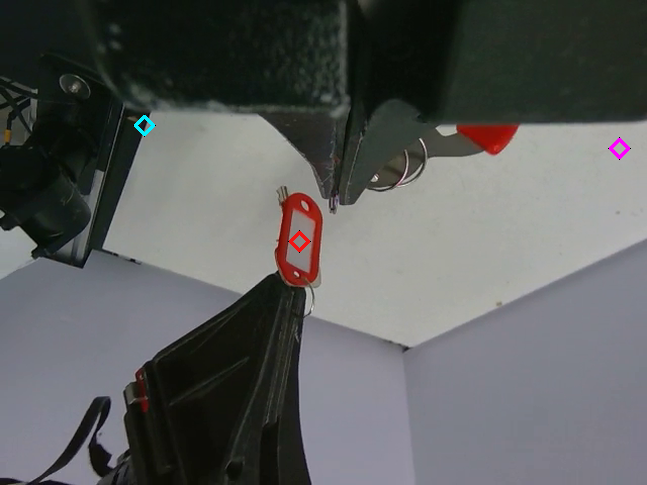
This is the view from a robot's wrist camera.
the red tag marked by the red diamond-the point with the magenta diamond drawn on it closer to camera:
red tag marked by the red diamond
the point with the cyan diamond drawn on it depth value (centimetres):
47
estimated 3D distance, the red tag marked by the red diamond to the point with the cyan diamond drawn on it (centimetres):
38
